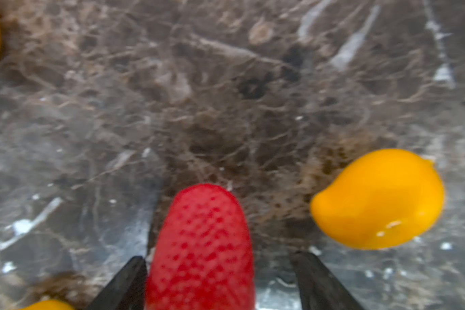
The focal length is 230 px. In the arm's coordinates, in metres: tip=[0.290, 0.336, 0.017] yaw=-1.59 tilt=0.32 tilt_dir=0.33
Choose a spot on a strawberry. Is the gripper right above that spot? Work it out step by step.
Strawberry: pixel (200, 291)
Going straight down, the gripper lands at: (221, 267)
Offset right in the image ≈ -0.004 m
Offset up in the image ≈ 0.010 m (measured in the arm's xy plane; from this camera angle, the point appears below the landing spot)
Image right, in the arm's axes = (cos(yaw), sin(yaw)) = (cos(-1.59), sin(-1.59)) = (-0.019, -1.000)
Image up, in the arm's axes = (-sin(yaw), cos(yaw)) = (1.000, -0.019)
Move = offset right * image right + offset up * image up = -0.004 * (-0.019, -1.000) + 0.010 * (1.000, -0.019) = (0.010, 0.004) m
New position = tip + move = (0.290, 0.336) + (0.010, 0.004) = (0.300, 0.340) m
Length of the move = sqrt(0.010^2 + 0.004^2) = 0.011 m
Lined up (within 0.02 m)? 0.011 < 0.02, so yes
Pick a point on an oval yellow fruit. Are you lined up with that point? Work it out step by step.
Oval yellow fruit: pixel (380, 204)
Going straight down, the gripper lands at: (221, 267)
Offset right in the image ≈ 0.051 m
Offset up in the image ≈ 0.034 m
Image right, in the arm's axes = (cos(yaw), sin(yaw)) = (cos(-1.59), sin(-1.59)) = (-0.019, -1.000)
Image up, in the arm's axes = (-sin(yaw), cos(yaw)) = (1.000, -0.019)
Move = offset right * image right + offset up * image up = 0.051 * (-0.019, -1.000) + 0.034 * (1.000, -0.019) = (0.033, -0.052) m
New position = tip + move = (0.290, 0.336) + (0.033, -0.052) = (0.323, 0.284) m
Length of the move = sqrt(0.033^2 + (-0.052)^2) = 0.062 m
Lined up (within 0.02 m)? 0.062 >= 0.02, so no
